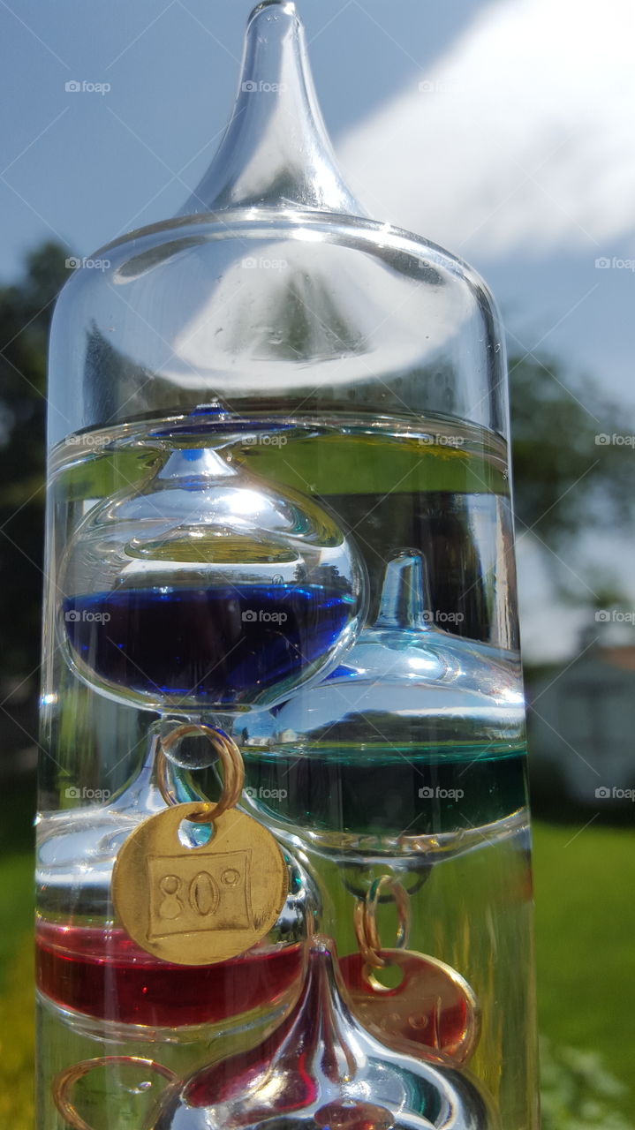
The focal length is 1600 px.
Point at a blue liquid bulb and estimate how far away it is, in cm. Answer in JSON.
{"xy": [209, 582], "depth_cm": 14.2}
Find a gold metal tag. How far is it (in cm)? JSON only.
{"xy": [198, 885], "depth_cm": 14.2}
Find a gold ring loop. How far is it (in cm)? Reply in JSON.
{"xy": [226, 762], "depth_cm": 14.4}
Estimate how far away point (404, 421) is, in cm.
16.5
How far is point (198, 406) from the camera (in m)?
0.161
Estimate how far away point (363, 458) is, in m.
0.163
